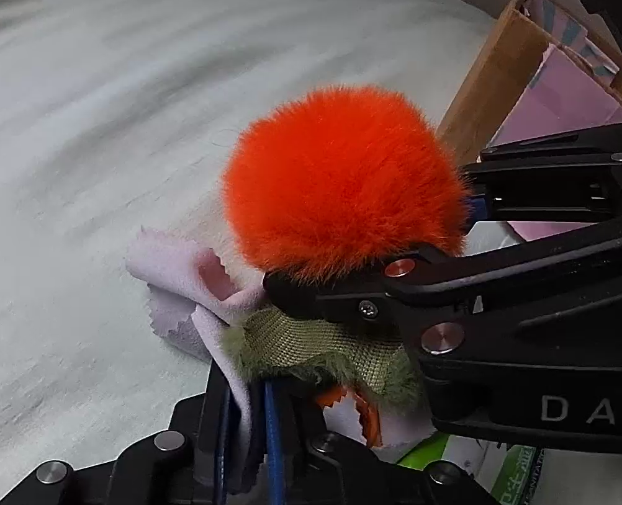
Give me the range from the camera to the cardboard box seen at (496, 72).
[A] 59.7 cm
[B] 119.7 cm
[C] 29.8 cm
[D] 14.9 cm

[D] 14.9 cm

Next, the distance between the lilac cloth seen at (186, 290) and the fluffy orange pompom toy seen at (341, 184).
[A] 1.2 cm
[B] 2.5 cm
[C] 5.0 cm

[C] 5.0 cm

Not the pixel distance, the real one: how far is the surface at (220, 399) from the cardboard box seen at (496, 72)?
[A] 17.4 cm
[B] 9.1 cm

[A] 17.4 cm

